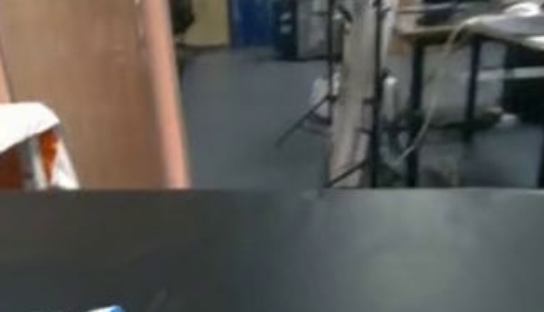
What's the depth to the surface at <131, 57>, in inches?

78.4 in.

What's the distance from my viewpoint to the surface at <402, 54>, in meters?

Close to 2.384 m.

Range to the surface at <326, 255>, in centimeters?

The camera is 49.7 cm from the surface at <326, 255>.

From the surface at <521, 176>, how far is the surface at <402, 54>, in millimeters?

Roughly 919 mm.

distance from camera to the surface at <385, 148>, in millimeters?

Approximately 2462 mm.

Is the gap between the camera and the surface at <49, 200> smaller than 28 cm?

No

